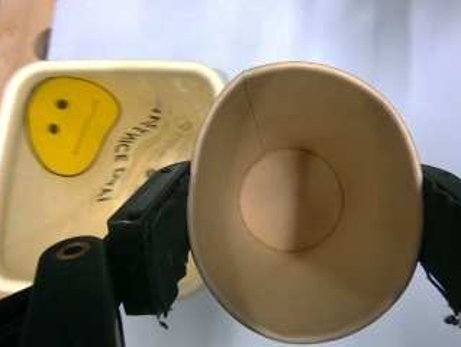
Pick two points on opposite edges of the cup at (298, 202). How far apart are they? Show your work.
Physical size ≈ 6.3 cm
Opposite edges: (189, 202), (421, 202)
Apparent size = 421 − 189 = 232 px
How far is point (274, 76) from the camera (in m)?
0.088
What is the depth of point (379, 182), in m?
0.103
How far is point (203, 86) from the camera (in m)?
0.222
